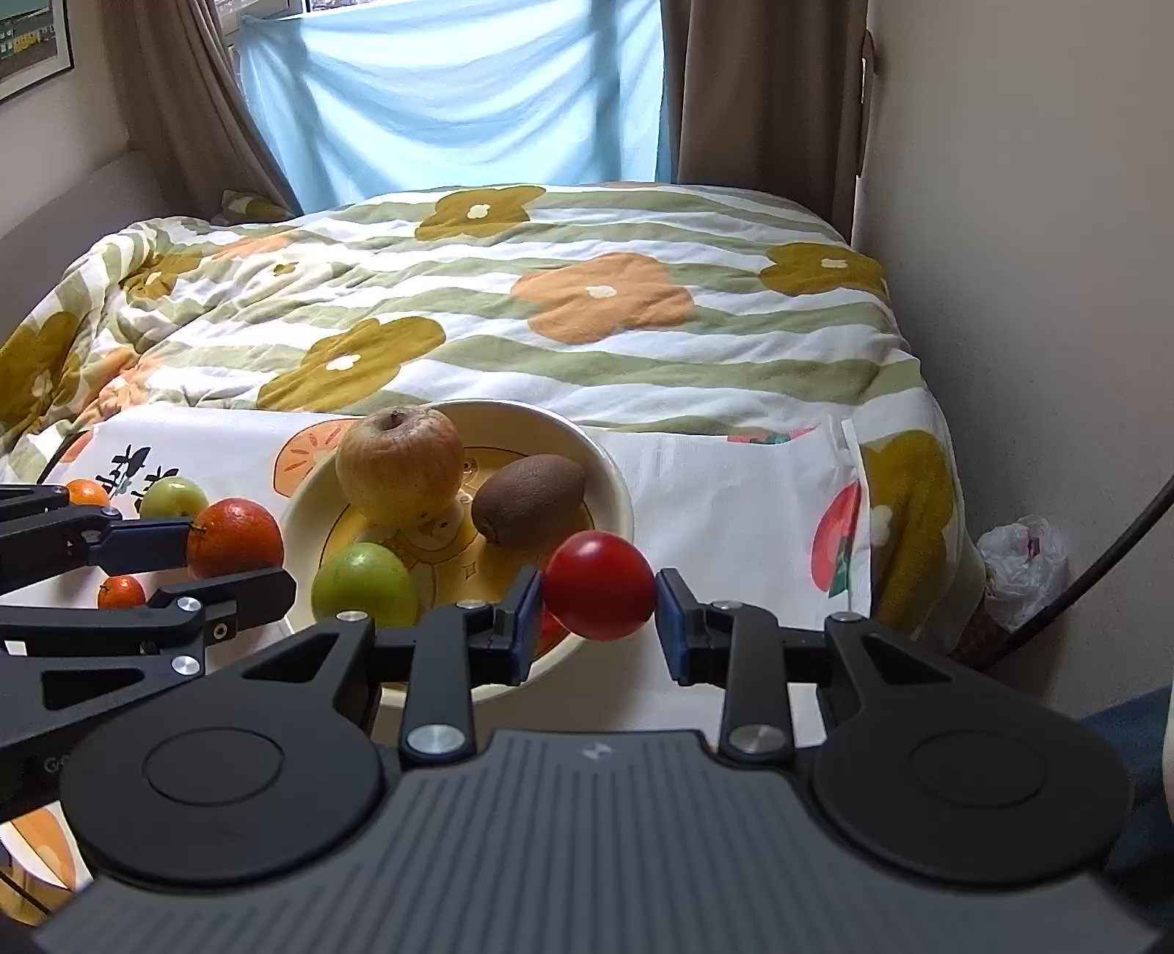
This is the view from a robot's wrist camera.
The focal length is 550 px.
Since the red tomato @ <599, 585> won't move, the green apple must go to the right in the image to meet it.
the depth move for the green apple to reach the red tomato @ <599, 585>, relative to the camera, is closer
